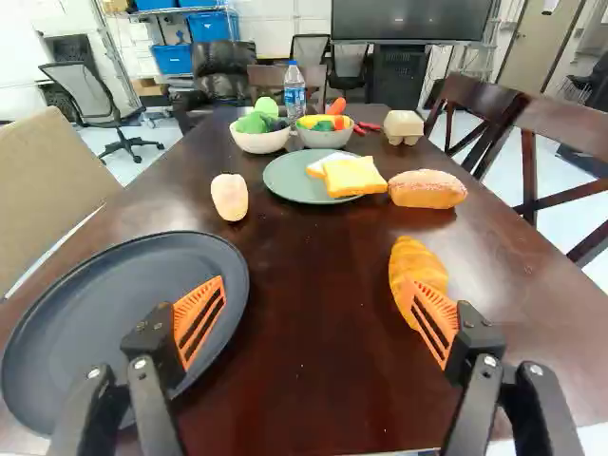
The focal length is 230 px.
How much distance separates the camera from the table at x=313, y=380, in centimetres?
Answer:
21.0 centimetres
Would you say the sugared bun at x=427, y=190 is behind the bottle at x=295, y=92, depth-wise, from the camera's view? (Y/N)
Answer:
N
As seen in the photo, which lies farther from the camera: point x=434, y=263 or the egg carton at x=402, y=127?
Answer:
the egg carton at x=402, y=127
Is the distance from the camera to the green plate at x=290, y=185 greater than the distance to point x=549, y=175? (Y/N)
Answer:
N
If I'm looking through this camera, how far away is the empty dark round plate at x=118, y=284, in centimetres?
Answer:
29.2 centimetres
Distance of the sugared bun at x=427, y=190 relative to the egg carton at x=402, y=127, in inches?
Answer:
13.2 inches
